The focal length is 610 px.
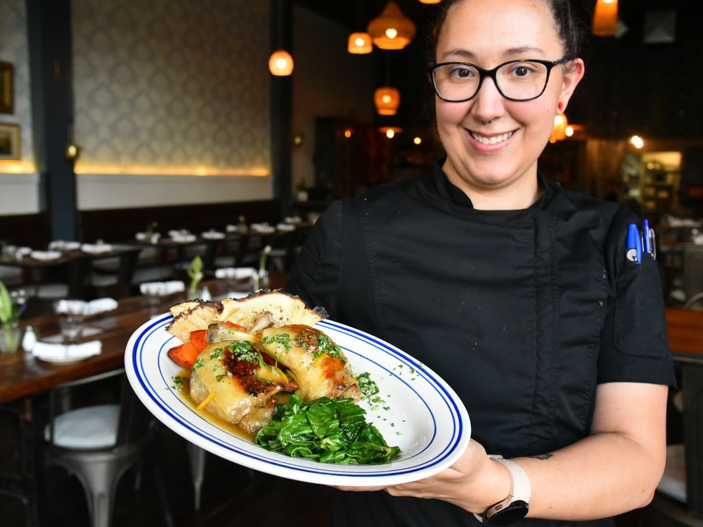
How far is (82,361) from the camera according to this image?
2.40 m

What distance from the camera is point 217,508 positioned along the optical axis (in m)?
3.11

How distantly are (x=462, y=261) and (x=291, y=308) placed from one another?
0.33 metres

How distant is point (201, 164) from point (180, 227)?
4.18ft

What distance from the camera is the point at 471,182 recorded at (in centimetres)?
109

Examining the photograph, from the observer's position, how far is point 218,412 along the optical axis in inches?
32.8

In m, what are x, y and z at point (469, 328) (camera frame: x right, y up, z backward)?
(0.20, -0.11, -1.06)

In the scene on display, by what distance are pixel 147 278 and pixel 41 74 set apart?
2746mm

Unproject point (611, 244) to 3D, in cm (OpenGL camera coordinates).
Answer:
(46, 3, -107)

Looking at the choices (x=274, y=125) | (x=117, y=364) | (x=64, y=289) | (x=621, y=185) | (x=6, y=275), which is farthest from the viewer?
(x=621, y=185)

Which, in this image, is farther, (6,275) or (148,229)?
(148,229)

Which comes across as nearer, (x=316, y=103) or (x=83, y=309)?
(x=83, y=309)

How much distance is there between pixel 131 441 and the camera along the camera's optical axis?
2.57 metres

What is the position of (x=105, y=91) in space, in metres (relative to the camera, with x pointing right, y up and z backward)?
(-3.31, 2.31, -8.22)

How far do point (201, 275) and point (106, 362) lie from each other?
3.36ft

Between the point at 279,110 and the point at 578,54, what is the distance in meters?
11.0

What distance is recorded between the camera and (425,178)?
1.19m

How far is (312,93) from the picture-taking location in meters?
12.9

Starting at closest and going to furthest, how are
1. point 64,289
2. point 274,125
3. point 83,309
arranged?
point 83,309
point 64,289
point 274,125

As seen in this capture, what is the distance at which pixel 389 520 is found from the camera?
1.09 meters

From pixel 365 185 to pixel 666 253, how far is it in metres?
8.03

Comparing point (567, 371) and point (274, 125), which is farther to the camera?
point (274, 125)

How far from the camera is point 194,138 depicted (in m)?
9.99
